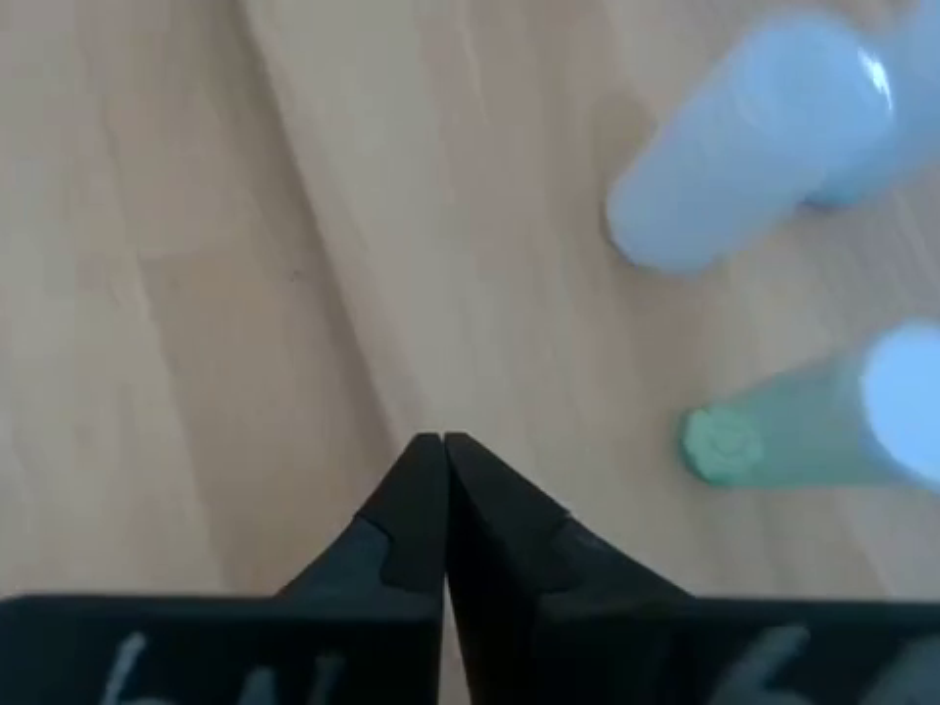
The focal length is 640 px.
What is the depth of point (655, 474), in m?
0.160
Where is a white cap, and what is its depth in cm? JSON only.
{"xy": [939, 398], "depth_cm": 10.8}
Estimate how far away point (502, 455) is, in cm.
16.0
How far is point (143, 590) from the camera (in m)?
0.189
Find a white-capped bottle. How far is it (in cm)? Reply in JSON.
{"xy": [786, 110], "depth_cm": 11.9}
